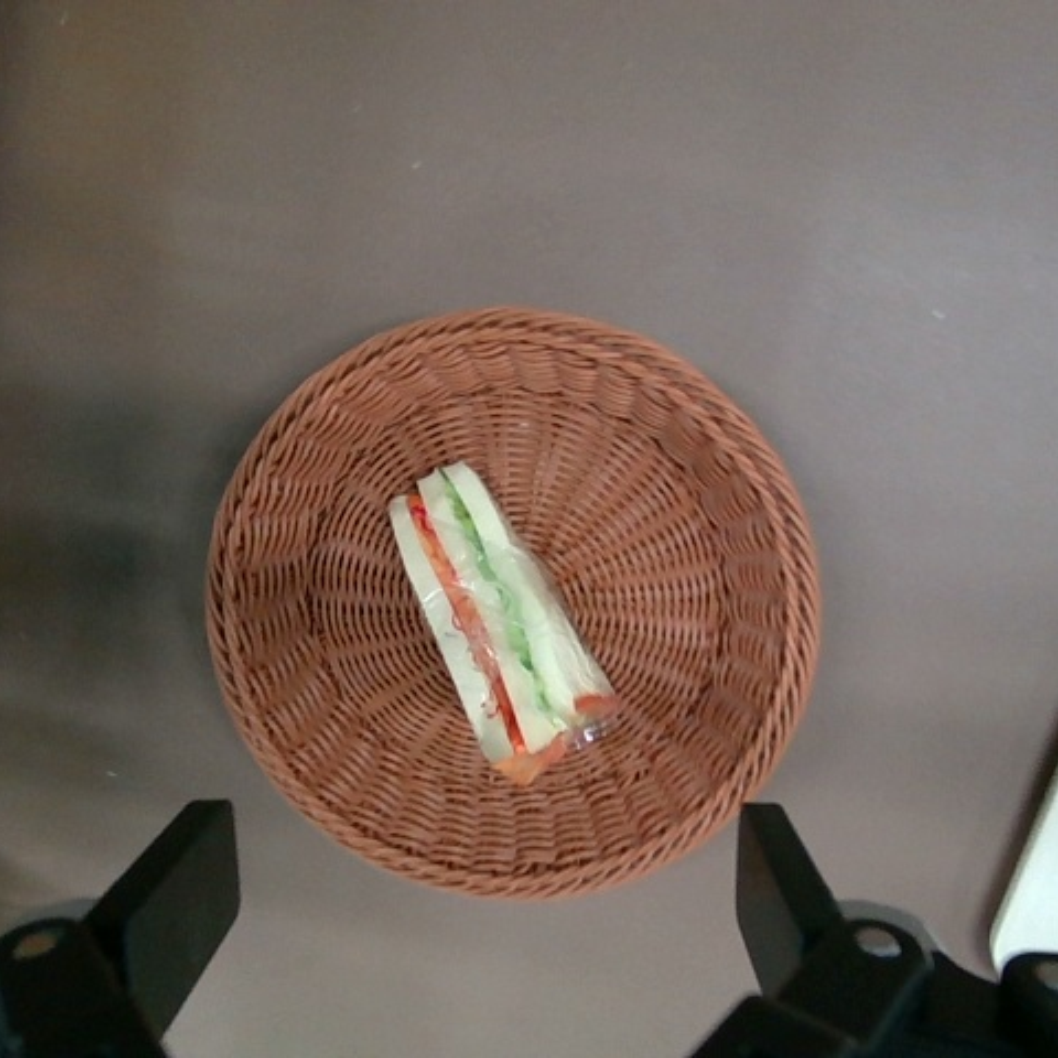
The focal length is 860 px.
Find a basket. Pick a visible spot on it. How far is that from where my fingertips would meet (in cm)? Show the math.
Where the fingertips would meet: at (493, 814), depth ≈ 16.3 cm
Basket: at (726, 552), depth ≈ 43.3 cm
Forward = object depth − fingertip depth = 43.3 − 16.3 = 27.0 cm
Right of the fingertips ≈ 9.8 cm
Down from the fingertips ≈ -4.7 cm
Distance = √(forward² + right² + down²) = √(27.0² + 9.8² + (-4.7)²) = 29.1 cm
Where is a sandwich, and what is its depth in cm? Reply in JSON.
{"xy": [494, 631], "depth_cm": 36.1}
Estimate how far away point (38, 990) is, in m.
0.095
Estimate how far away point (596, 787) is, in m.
0.462
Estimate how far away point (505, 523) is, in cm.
39.8
